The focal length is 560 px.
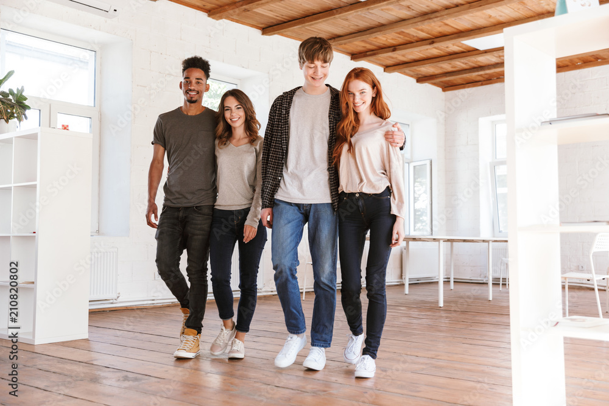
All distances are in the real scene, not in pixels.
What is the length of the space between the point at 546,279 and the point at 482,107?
6.66 metres

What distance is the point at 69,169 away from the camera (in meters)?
3.23

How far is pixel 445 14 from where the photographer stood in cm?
547

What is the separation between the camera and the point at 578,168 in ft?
23.2

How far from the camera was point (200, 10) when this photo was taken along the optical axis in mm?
5309

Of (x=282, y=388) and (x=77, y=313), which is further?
(x=77, y=313)

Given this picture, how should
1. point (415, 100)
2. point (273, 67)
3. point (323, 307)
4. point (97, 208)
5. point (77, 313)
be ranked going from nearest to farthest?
1. point (323, 307)
2. point (77, 313)
3. point (97, 208)
4. point (273, 67)
5. point (415, 100)

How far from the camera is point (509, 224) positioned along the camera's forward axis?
1.74 m

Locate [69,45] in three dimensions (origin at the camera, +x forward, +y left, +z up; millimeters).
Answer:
(4875, 2038, 1360)

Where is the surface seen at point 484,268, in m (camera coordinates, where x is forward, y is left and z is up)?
(7.96, -2.54, -0.92)

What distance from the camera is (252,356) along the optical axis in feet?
8.89

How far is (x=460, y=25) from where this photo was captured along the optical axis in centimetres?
600

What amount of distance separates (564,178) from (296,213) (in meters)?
5.87

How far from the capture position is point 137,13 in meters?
4.86

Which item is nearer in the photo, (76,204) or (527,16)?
(76,204)

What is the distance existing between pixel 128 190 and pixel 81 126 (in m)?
0.73

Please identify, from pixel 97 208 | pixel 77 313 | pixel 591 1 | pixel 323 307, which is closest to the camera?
pixel 591 1

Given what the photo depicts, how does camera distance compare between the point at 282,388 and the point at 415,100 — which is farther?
the point at 415,100

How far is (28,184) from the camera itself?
3162mm

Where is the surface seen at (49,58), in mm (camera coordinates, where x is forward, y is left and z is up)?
(4781, 2169, 1231)

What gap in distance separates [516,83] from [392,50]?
203 inches

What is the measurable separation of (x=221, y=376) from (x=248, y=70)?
4.06m

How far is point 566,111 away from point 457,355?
548cm
